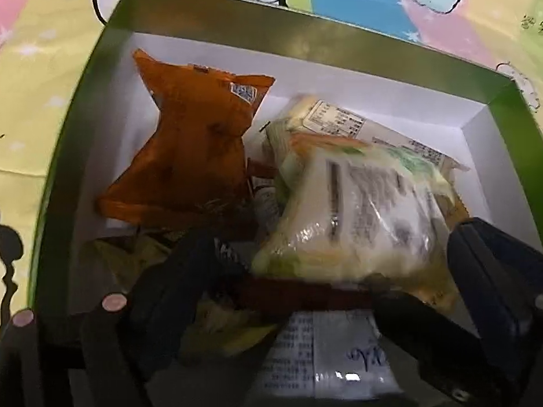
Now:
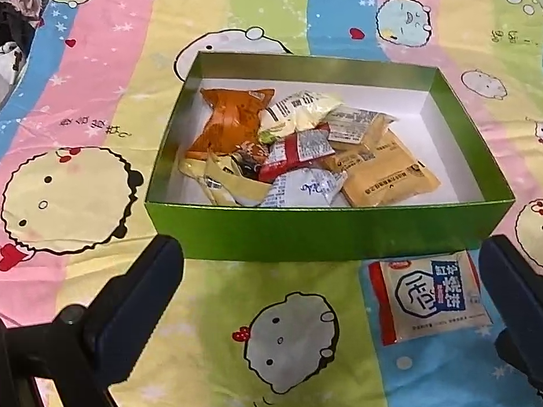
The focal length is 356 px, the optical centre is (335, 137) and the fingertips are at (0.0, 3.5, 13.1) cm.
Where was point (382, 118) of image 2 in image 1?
[449, 163]
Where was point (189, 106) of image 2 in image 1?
[108, 84]
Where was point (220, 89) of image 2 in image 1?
[174, 67]
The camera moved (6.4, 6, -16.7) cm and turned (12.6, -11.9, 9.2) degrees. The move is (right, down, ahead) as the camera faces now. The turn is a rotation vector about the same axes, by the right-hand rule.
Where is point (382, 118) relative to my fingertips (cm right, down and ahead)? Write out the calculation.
In image 1: (449, 163)
Lens distortion: small
Corrected for the turn = (449, 163) rotated by (-12.6, 11.9, -9.2) degrees = (554, 223)
Parallax in x = 554 - 382 = 172 px
Pixels from centre = 554 - 335 = 219 px
Depth = (focal length * move right - pixels from centre * move ahead) / parallax = (356 * 6.4 - 219 * (-16.7)) / 172 = (2278.4 - (-3657.3)) / 172 = 5935.7 / 172 = 34.5 cm
Right of the camera = (x - centre x) * depth / focal length = (382 - 335) * 34.5 / 356 = 4.6 cm
Down from the camera = (y - centre y) * depth / focal length = (118 - 137) * 34.5 / 356 = -1.8 cm
Offset = (right, down, depth) - fingertips = (4.6, -1.8, 34.5) - (0.0, 3.5, 13.1) = (4.6, -5.3, 21.4) cm
If I closed now, would that point be between the fingertips? no
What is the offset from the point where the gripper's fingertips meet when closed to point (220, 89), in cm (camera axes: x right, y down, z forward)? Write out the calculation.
In image 1: (174, 67)
Lens distortion: noticeable, but triangulation still works here
Corrected for the turn = (174, 67) rotated by (-12.6, 11.9, -9.2) degrees = (256, 167)
Parallax in y = 167 - 89 = 78 px
Pixels from centre = 167 - 137 = 30 px
Depth = (focal length * move down - pixels from centre * move ahead) / parallax = (356 * 6 - 30 * (-16.7)) / 78 = (2136 - (-501)) / 78 = 2637 / 78 = 33.8 cm
Right of the camera: about -11.5 cm
Down from the camera: about -4.8 cm
Offset = (right, down, depth) - fingertips = (-11.5, -4.8, 33.8) - (0.0, 3.5, 13.1) = (-11.5, -8.3, 20.7) cm
If I closed now, would that point be between the fingertips? no
